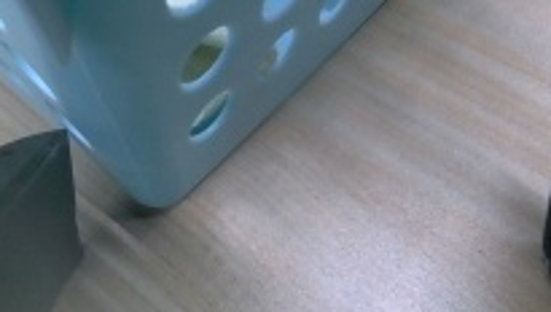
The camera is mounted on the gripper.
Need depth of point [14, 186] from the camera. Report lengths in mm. approximately 71 mm
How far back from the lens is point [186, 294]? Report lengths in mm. approximately 99 mm
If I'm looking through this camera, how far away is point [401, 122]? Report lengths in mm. approximately 113 mm
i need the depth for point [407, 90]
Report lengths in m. approximately 0.117 m
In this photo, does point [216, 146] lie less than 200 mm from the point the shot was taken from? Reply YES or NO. YES
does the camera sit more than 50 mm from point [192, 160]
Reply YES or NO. YES
